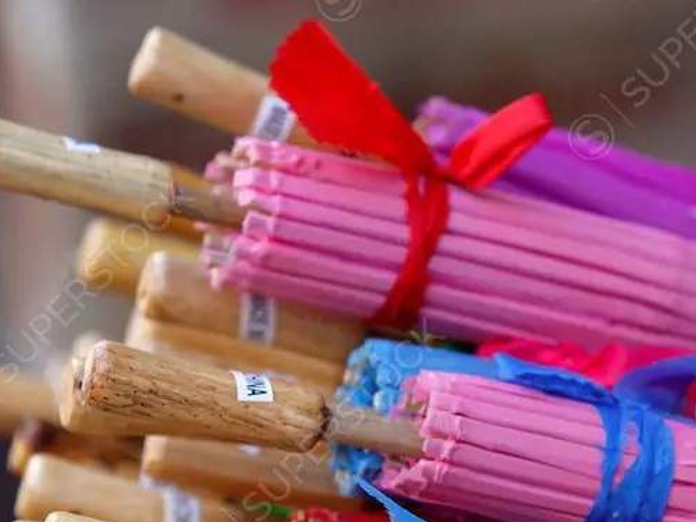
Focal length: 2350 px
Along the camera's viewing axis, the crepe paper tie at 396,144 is 0.859 meters out.
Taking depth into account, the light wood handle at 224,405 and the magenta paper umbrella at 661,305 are 0.180 meters apart.
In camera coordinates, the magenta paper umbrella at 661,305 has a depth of 0.874 meters.
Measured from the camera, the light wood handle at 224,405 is 0.789 meters away.
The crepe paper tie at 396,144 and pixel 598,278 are 0.089 meters apart.
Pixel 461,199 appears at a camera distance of 0.864 meters.
